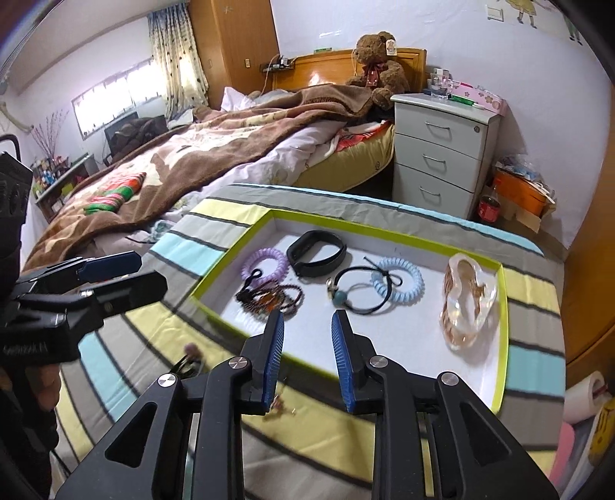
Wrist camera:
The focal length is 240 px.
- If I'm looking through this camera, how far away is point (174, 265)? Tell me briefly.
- Point (174, 265) is at a depth of 12 inches.
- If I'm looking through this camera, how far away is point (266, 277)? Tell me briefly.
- Point (266, 277) is at a depth of 10 inches.
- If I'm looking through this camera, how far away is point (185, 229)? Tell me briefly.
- Point (185, 229) is at a depth of 14 inches.
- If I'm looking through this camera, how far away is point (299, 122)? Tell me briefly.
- Point (299, 122) is at a depth of 29 inches.
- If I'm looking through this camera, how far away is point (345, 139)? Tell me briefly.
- Point (345, 139) is at a depth of 33 inches.
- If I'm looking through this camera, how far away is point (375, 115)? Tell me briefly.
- Point (375, 115) is at a depth of 36 inches.
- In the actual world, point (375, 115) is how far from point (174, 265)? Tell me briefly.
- The direct distance between point (375, 115) and point (174, 265) works out to 41 inches.
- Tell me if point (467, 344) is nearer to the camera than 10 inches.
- yes
